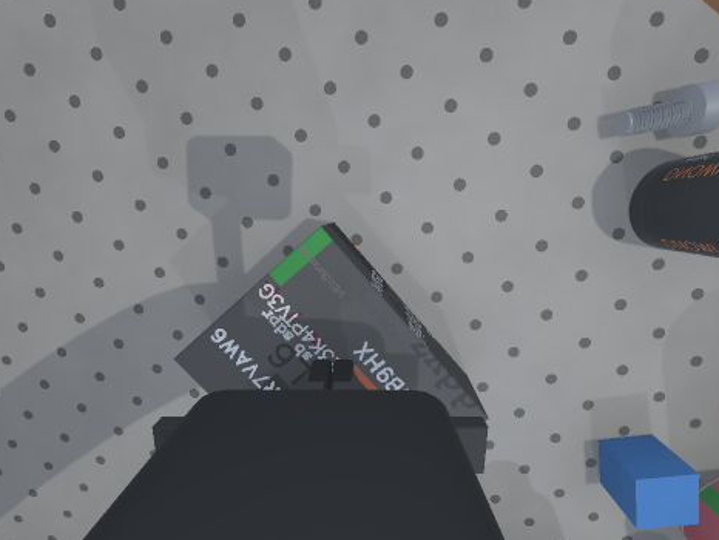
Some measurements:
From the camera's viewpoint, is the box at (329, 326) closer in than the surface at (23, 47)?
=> Yes.
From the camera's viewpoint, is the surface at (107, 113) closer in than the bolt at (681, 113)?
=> No.
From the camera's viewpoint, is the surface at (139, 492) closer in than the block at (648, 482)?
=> Yes.
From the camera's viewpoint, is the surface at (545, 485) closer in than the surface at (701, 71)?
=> No.
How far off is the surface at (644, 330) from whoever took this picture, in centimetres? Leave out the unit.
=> 18.6
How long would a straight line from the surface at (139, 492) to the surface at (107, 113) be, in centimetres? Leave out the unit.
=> 20.3
